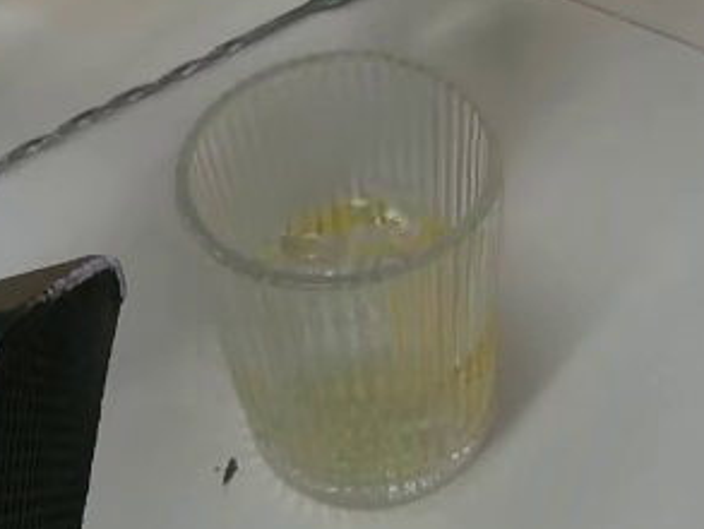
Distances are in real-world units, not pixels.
- pixel (203,251) distance from pixel (476,256): 0.053 meters
- deeper of pixel (366,465) and pixel (476,256): pixel (366,465)
- pixel (659,61) depth (from camera): 0.343 meters
- depth to pixel (294,407): 0.214 meters
- distance from pixel (659,61) to pixel (294,407): 0.209 meters
- pixel (236,111) range from camera: 0.206 meters
- camera depth of pixel (203,251): 0.186 meters
